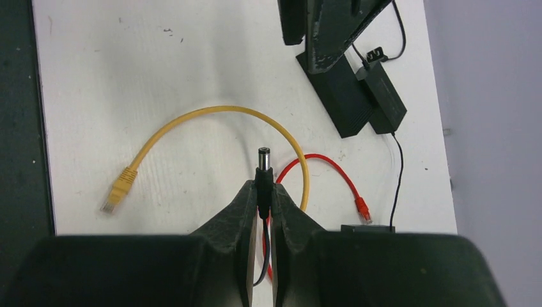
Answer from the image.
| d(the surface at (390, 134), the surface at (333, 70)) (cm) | 19.0 |
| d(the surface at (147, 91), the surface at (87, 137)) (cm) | 6.8 |
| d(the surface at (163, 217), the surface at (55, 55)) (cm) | 16.7 |
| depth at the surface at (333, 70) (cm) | 39.0 |
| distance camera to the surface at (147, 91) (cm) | 26.9 |
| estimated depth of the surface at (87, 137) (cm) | 23.7 |
